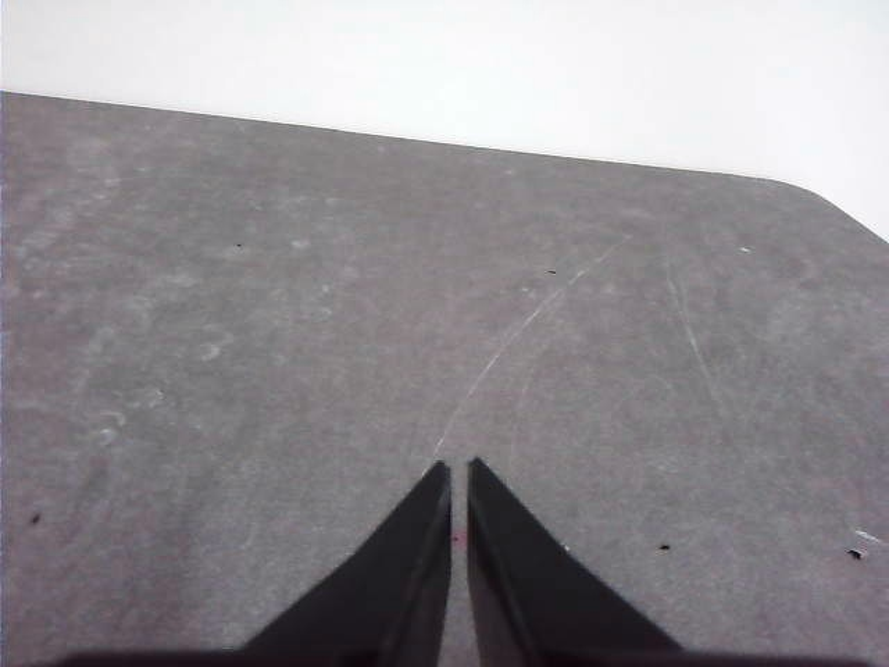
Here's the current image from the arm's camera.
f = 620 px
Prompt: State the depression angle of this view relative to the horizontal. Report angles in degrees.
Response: 34

